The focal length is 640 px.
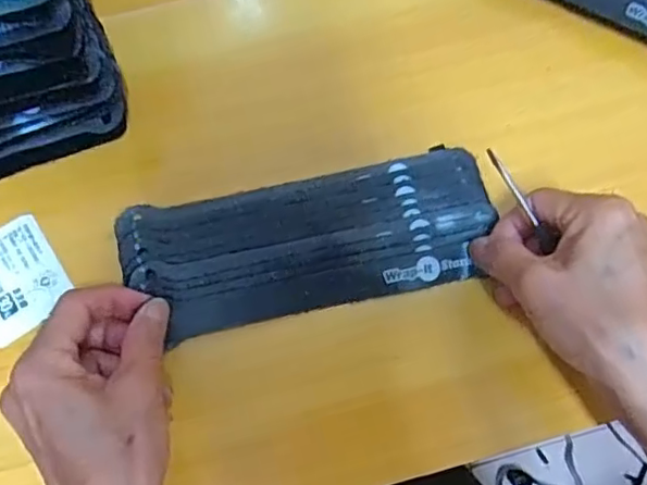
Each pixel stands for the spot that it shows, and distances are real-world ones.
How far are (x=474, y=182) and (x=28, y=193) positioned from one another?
0.263 metres

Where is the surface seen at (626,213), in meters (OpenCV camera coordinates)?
(0.135, -0.013, 0.288)

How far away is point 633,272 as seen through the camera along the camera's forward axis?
0.915 feet

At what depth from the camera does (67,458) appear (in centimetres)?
26.0

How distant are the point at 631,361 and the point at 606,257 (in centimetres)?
4.6

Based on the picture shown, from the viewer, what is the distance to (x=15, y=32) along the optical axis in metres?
0.285

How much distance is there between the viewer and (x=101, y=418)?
10.54 inches

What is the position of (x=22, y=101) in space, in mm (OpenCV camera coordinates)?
(-151, -71, 318)

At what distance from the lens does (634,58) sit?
381 millimetres

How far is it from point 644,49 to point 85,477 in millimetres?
373

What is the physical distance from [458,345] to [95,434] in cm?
18.4

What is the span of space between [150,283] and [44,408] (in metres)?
0.088

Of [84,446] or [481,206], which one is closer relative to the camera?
[84,446]

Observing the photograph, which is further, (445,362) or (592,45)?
(592,45)

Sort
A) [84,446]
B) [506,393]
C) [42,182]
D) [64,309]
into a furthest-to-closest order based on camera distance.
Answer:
[42,182] > [506,393] > [64,309] > [84,446]

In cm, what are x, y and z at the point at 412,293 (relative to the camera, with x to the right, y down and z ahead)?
(4.7, 2.7, 34.3)

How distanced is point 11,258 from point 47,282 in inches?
0.98

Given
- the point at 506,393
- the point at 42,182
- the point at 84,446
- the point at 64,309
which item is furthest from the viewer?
the point at 42,182

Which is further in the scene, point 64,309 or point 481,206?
point 481,206

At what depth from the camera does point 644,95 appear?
380mm

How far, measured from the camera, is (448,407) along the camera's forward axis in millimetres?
338

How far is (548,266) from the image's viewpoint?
0.953 ft

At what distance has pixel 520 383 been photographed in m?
0.334
